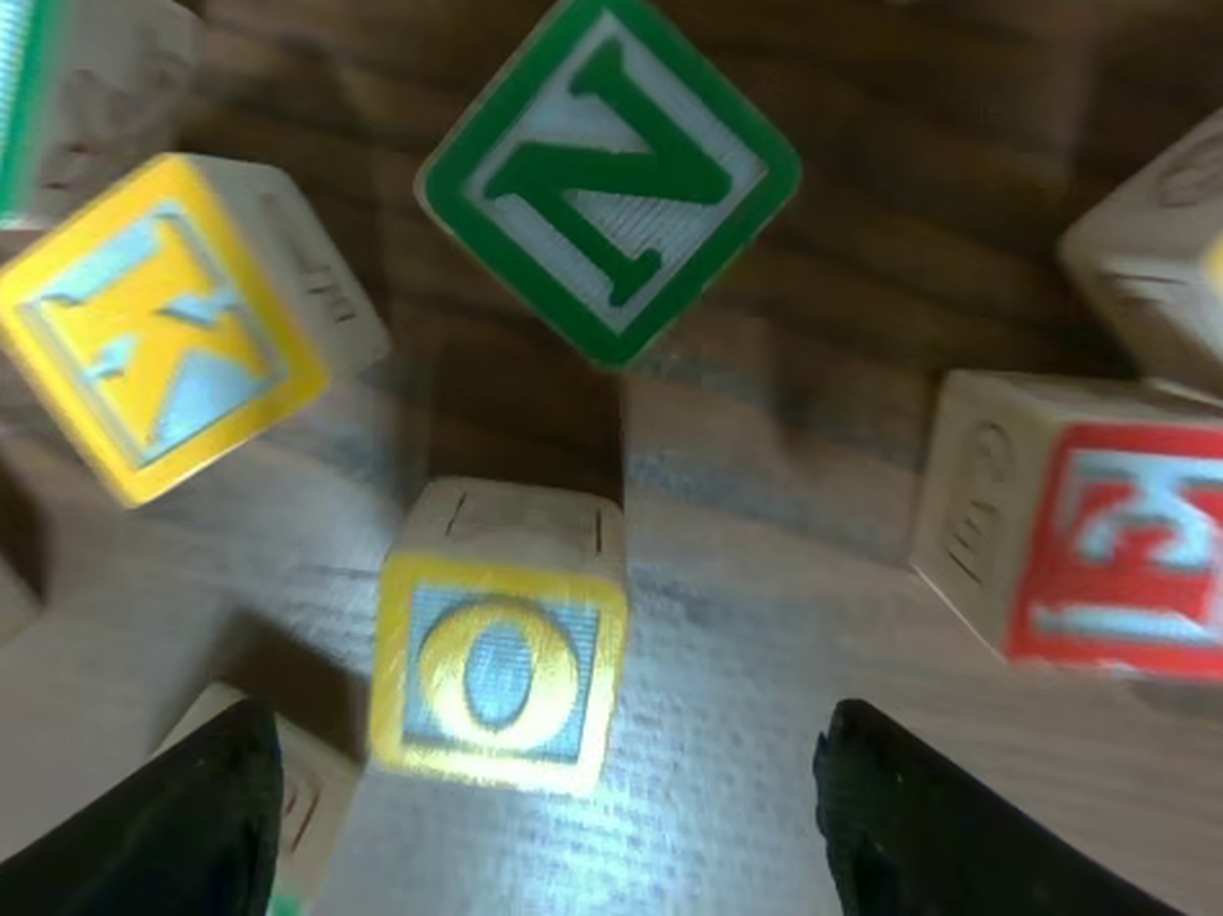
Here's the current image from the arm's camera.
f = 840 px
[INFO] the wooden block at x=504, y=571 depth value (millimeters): 98
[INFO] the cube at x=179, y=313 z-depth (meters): 0.09
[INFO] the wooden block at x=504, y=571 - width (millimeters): 29
